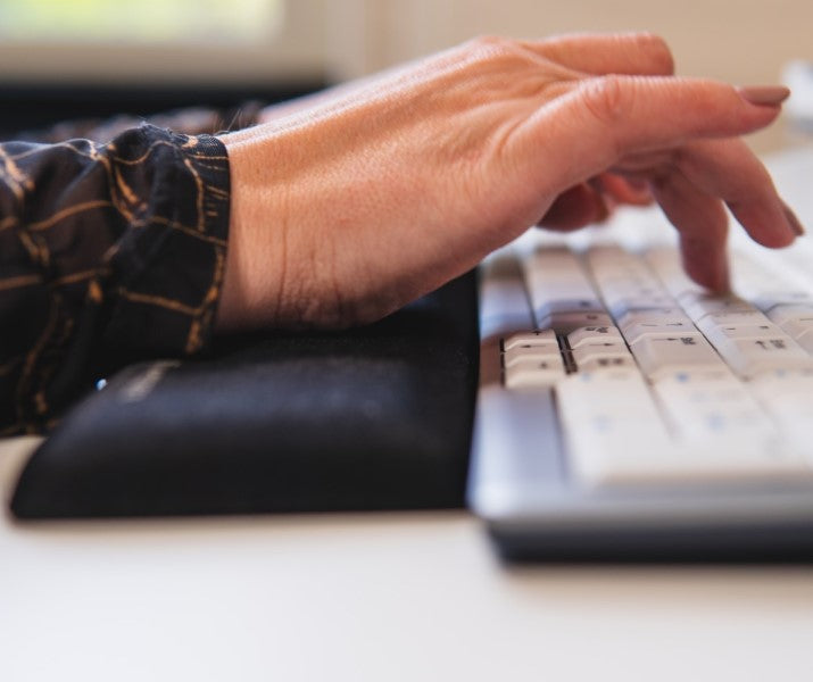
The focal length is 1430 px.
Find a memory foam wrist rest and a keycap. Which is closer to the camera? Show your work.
Memory foam wrist rest: pixel (278, 426), depth ≈ 25.7 cm
Keycap: pixel (674, 354), depth ≈ 28.4 cm
Comparison: 25.7 < 28.4
Closer: memory foam wrist rest
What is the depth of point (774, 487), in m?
0.235
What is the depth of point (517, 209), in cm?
32.5
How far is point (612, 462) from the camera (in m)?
0.238
